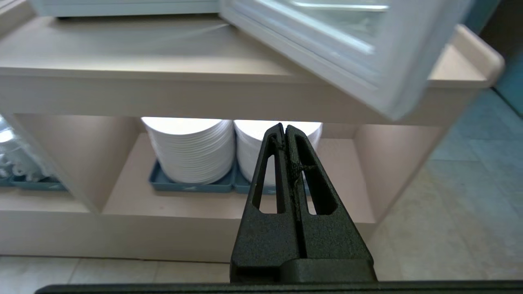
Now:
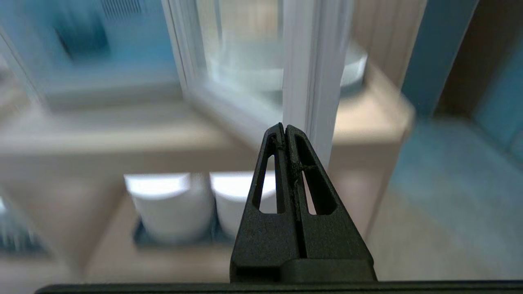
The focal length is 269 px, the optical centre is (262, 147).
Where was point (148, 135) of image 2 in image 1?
[184, 61]
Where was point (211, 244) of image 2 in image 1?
[232, 190]
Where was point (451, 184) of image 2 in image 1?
[466, 144]
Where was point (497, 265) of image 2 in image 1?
[502, 224]
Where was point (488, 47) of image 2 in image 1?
out of view
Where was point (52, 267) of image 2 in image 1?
[67, 204]
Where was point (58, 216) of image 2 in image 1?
[72, 152]
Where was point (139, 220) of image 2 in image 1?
[154, 162]
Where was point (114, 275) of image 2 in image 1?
[132, 216]
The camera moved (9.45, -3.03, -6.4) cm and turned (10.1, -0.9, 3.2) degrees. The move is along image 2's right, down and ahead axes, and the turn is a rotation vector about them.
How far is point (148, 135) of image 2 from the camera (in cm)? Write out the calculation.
In image 1: (184, 61)
Lens distortion: small
Corrected for the turn = (184, 61) rotated by (-10.1, 0.9, -3.2) degrees = (188, 115)
Disparity in x = 188 − 148 = 40 px
Pixels from centre = 188 − 262 = -74 px
Depth = (focal length × move right − pixels from centre × move ahead) ÷ disparity = (269 × 9.45 − (-74) × (-6.4)) ÷ 40 = (2542.05 − 473.6) ÷ 40 = 2068.45 ÷ 40 = 51.7 cm
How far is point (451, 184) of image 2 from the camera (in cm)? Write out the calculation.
In image 1: (466, 144)
Lens distortion: small
Corrected for the turn = (466, 144) rotated by (-10.1, 0.9, -3.2) degrees = (476, 180)
Disparity in x = 476 − 451 = 25 px
Pixels from centre = 476 − 262 = 214 px
Depth = (focal length × move right − pixels from centre × move ahead) ÷ disparity = (269 × 9.45 − 214 × (-6.4)) ÷ 25 = (2542.05 − (-1369.6)) ÷ 25 = 3911.65 ÷ 25 = 156.5 cm
